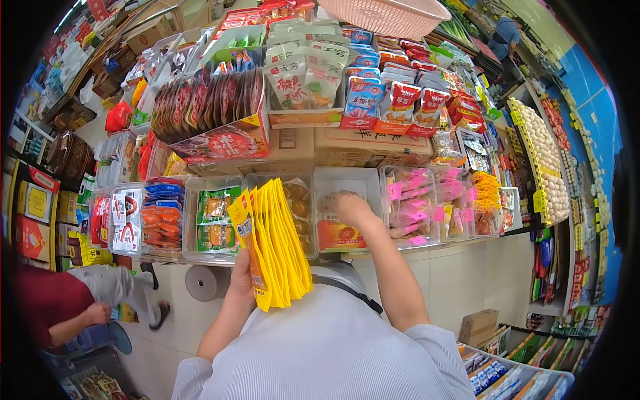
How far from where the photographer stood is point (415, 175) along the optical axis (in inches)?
18.11

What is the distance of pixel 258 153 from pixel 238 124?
4.15 inches

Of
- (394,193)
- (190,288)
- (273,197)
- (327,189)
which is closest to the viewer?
(273,197)

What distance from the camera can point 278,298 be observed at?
0.844 feet

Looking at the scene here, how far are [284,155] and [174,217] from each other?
29.8 cm

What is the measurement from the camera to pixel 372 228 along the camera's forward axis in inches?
15.33

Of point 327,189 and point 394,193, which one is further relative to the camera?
point 327,189

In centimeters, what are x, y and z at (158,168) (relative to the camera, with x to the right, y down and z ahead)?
(-47.1, -10.1, 47.6)

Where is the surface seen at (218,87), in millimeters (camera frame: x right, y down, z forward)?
(-147, -173, 248)

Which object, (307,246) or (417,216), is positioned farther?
(307,246)

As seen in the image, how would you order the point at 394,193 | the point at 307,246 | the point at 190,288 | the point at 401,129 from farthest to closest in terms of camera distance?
1. the point at 190,288
2. the point at 307,246
3. the point at 394,193
4. the point at 401,129

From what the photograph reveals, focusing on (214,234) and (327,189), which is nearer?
(214,234)

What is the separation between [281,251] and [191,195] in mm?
340

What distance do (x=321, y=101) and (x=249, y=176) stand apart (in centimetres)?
22.9

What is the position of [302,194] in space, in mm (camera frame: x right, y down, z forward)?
(-32, -18, 488)

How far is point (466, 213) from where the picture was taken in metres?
0.466

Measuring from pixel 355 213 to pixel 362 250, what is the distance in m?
0.137

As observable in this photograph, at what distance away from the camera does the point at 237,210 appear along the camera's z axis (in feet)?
1.092

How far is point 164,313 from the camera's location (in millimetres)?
989

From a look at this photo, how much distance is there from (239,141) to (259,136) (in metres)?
0.034

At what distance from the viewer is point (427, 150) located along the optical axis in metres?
0.415

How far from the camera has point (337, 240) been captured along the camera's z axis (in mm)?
501

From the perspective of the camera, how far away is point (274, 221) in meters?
0.291
